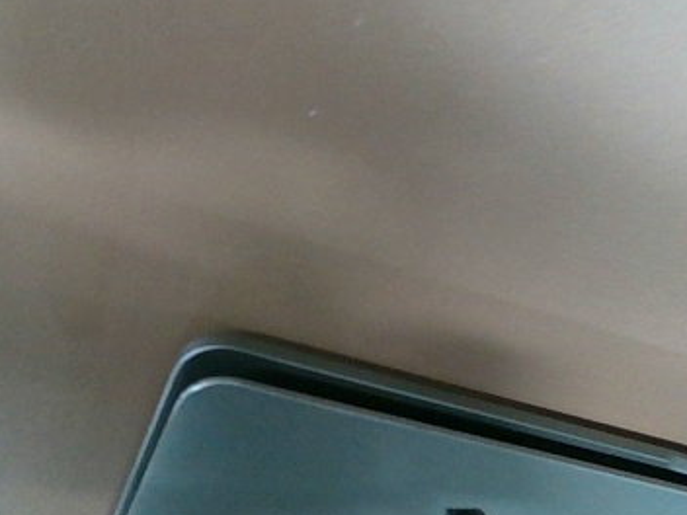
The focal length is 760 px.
depth reading for pixel (x=307, y=153) (mm): 144
pixel (x=32, y=123) depth value (mm): 132
distance from camera to pixel (x=652, y=121) (mm): 154
distance pixel (x=652, y=121) to pixel (x=170, y=174) (mm): 95
pixel (x=123, y=45) z-depth (mm): 127
d(pixel (x=123, y=45), pixel (x=391, y=164)) (mm): 55
camera-to-pixel (x=170, y=174) distance (mm): 141
